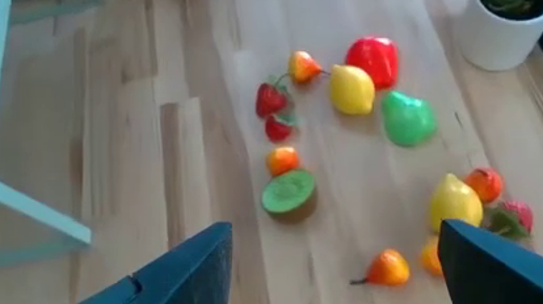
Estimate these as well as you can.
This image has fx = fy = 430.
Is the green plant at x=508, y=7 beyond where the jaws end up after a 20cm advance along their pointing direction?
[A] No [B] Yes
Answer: [B] Yes
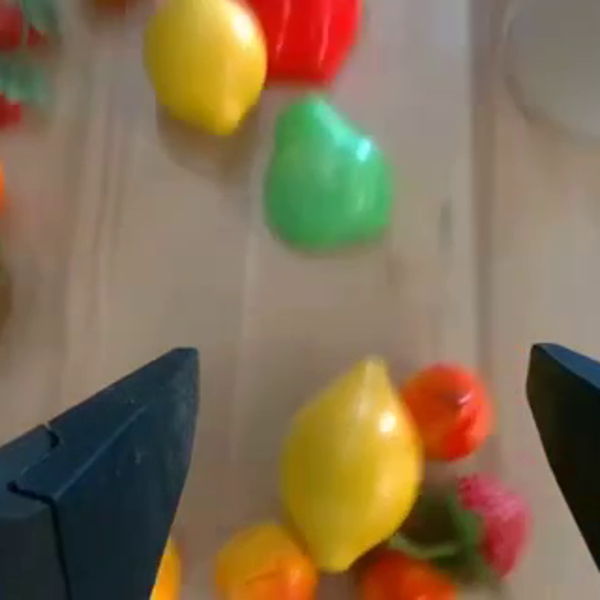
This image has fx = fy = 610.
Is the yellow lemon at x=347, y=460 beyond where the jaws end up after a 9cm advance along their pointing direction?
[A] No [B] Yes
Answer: [A] No
